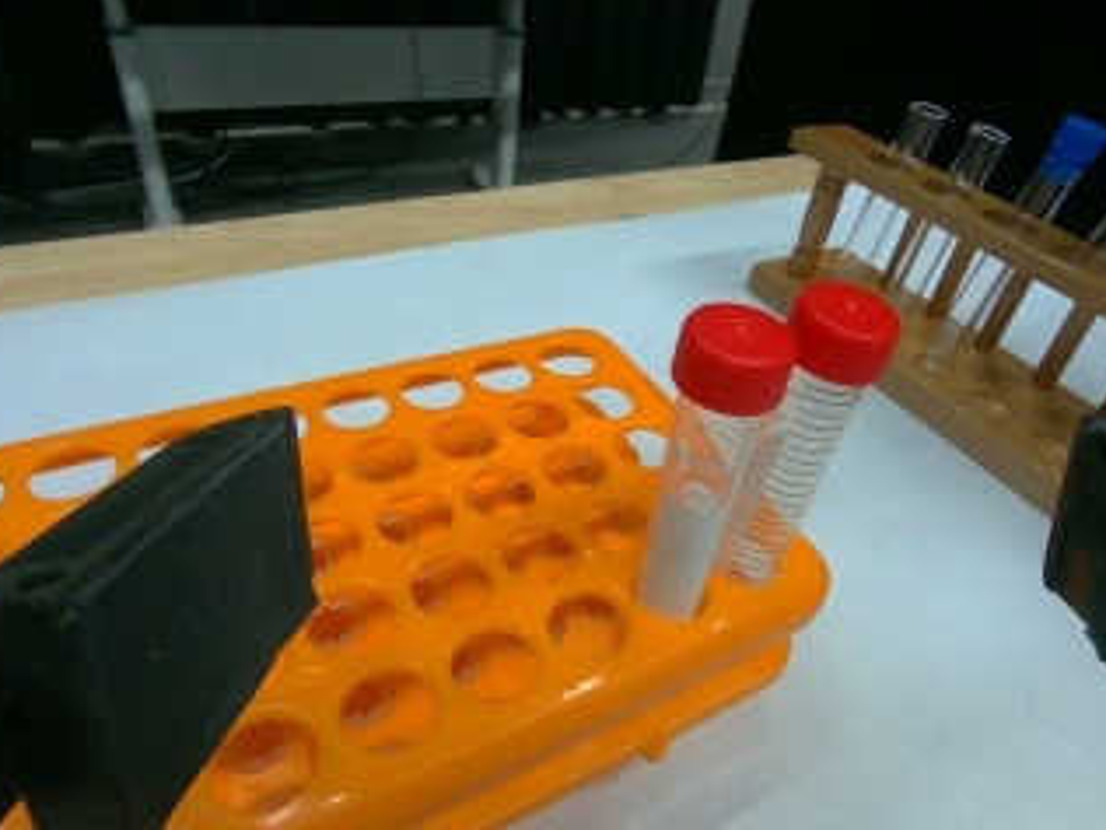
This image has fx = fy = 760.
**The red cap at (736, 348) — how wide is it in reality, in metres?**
0.02 metres

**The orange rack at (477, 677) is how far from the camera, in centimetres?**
16 centimetres

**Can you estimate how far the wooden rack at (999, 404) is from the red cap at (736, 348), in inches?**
10 inches

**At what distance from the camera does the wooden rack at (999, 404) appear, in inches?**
13 inches

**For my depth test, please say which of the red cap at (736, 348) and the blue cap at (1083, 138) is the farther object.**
the blue cap

